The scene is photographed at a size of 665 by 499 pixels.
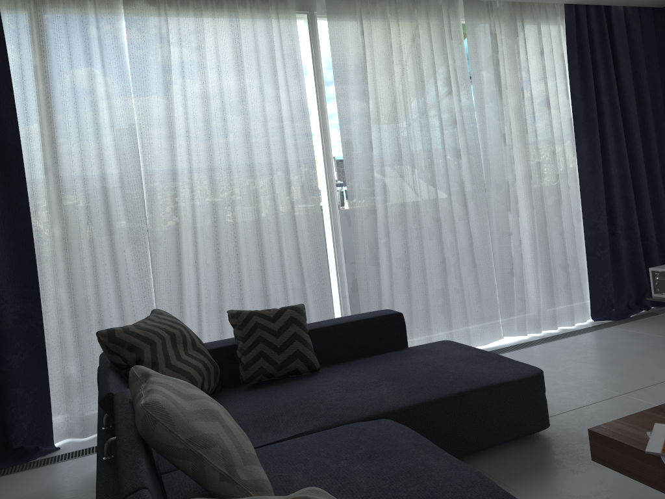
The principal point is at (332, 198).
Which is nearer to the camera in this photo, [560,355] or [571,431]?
[571,431]

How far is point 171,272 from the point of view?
345 cm

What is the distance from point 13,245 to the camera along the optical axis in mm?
3093

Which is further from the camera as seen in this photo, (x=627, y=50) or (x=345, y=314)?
(x=627, y=50)

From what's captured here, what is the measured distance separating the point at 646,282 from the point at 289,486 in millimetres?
4074

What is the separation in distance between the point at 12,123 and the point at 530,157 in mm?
3497

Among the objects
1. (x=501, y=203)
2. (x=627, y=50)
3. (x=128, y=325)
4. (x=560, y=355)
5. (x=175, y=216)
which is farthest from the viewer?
(x=627, y=50)

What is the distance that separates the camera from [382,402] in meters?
2.35

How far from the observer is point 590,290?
4596 millimetres

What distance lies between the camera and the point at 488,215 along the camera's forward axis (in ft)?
13.9

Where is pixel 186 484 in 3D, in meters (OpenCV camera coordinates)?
(-0.46, 0.90, 1.81)

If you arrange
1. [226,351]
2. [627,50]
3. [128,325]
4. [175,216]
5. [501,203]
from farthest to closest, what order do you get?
[627,50]
[501,203]
[175,216]
[226,351]
[128,325]

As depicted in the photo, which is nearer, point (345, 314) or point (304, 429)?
point (304, 429)

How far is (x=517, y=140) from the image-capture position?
4427 millimetres

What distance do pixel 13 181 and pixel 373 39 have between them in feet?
8.00

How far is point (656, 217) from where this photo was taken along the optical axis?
490 cm

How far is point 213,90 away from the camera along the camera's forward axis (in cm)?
363

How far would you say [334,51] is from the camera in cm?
388

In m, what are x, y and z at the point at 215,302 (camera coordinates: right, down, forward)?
(-0.72, 0.64, 3.52)

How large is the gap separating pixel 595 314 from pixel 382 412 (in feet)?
9.93

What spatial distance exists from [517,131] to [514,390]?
7.97 feet

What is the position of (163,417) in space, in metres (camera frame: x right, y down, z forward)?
(-0.42, 0.55, 1.44)

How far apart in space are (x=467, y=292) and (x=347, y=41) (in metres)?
1.98
